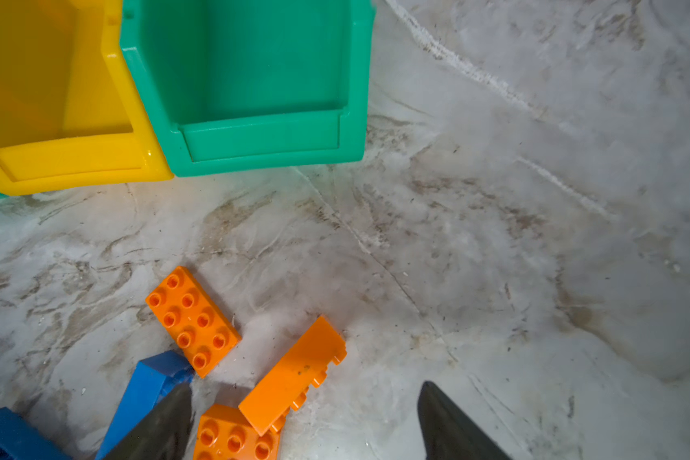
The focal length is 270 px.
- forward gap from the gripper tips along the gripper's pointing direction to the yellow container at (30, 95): 0.159 m.
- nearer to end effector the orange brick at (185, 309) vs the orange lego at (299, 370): The orange lego.
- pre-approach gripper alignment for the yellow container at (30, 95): Left: 0.203 m, up: 0.089 m.
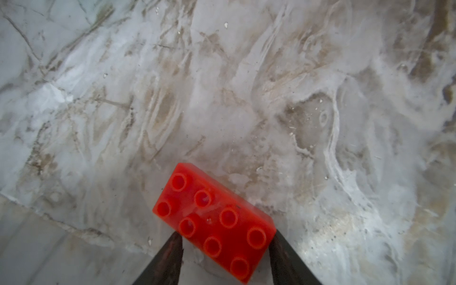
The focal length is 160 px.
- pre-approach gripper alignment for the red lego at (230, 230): Right: 0.003 m, up: 0.017 m.
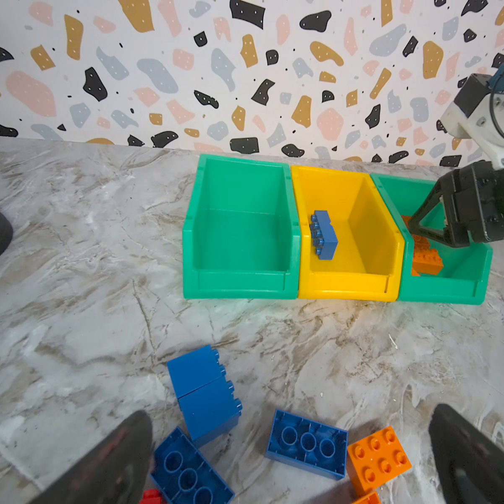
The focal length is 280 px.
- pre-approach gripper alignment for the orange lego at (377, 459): Right: 0.071 m, down: 0.149 m.
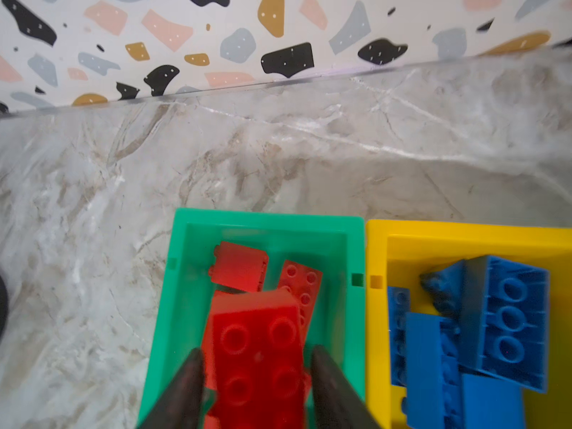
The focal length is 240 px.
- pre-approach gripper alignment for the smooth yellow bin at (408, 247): Right: 0.096 m, up: 0.006 m.
